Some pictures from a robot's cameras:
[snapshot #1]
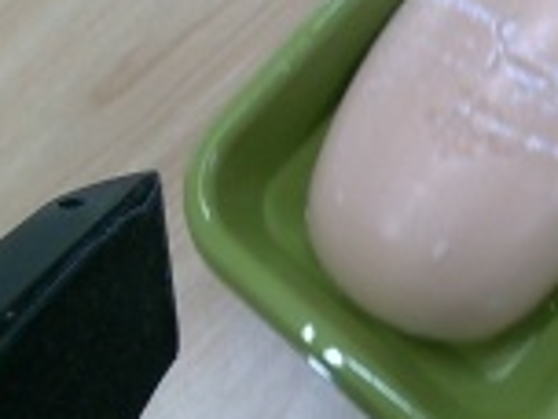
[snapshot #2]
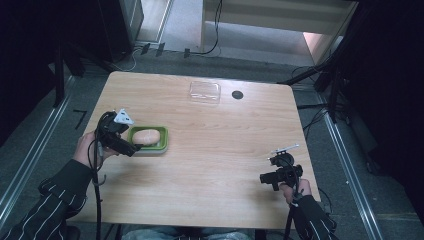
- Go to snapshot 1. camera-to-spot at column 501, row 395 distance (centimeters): 15.2
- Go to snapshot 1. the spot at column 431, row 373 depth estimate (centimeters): 15.7
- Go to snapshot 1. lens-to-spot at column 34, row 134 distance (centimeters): 22.4
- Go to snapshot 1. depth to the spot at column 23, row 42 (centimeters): 23.3
